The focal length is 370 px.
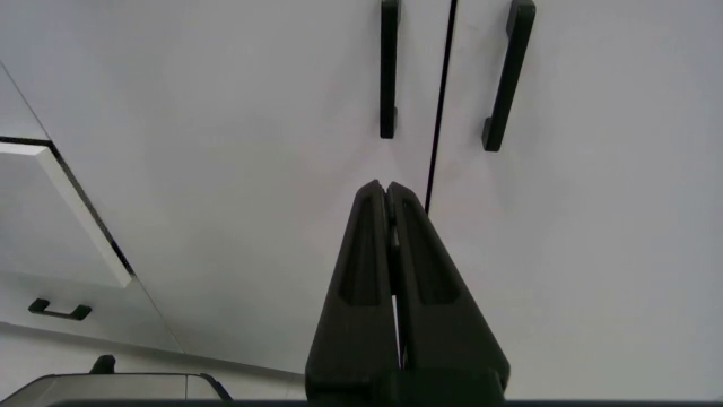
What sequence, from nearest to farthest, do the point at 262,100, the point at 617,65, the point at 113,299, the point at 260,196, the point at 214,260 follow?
the point at 617,65 → the point at 262,100 → the point at 260,196 → the point at 214,260 → the point at 113,299

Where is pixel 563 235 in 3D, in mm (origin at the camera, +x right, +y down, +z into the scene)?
(199, 30, 354)

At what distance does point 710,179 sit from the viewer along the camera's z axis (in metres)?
0.295

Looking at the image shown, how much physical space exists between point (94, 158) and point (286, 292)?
26.6 centimetres

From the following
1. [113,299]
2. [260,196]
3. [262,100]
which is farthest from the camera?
[113,299]

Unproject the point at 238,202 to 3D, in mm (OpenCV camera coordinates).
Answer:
(-127, -2, 396)

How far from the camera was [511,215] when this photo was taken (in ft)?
1.147

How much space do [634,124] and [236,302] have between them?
0.497 m

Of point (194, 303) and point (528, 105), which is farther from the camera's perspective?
point (194, 303)

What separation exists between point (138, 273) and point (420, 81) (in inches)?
18.61

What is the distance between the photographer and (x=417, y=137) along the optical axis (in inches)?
12.31

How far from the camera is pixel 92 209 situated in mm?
457

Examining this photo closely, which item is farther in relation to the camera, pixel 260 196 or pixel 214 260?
pixel 214 260

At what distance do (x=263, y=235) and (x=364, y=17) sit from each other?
0.853ft

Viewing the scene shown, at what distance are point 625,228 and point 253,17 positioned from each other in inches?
14.47

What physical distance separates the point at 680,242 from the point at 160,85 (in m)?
0.490

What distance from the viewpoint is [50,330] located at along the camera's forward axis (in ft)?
2.358

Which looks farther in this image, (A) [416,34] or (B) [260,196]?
(B) [260,196]

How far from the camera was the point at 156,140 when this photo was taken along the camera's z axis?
0.358 m

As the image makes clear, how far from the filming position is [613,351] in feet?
1.488

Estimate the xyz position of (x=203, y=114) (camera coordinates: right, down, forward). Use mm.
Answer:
(-138, -81, 330)

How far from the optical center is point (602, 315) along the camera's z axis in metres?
0.418

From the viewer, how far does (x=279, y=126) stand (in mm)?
325
